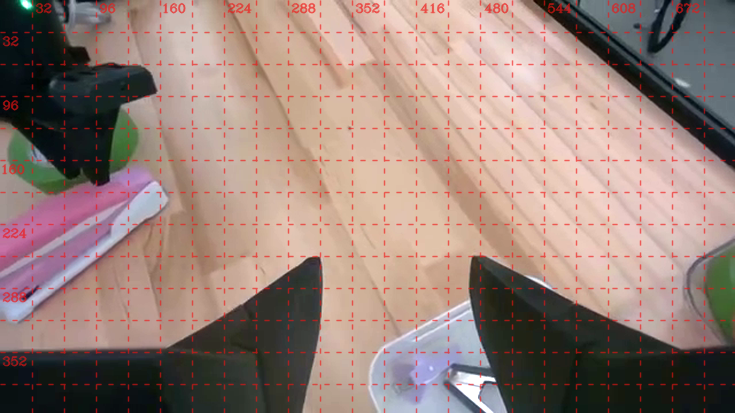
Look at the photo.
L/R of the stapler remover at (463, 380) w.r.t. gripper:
right
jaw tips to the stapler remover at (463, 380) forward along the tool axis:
13 cm
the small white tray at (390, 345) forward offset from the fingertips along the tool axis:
9 cm
